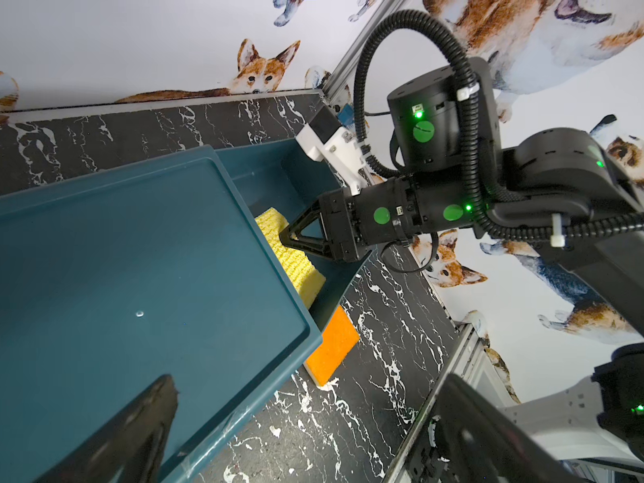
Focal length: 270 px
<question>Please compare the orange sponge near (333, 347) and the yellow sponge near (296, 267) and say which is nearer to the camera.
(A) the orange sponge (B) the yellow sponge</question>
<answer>(B)</answer>
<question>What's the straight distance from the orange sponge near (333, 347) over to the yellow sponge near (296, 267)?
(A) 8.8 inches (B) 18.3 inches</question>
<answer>(A)</answer>
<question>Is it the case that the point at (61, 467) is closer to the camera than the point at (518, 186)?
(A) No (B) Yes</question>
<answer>(B)</answer>
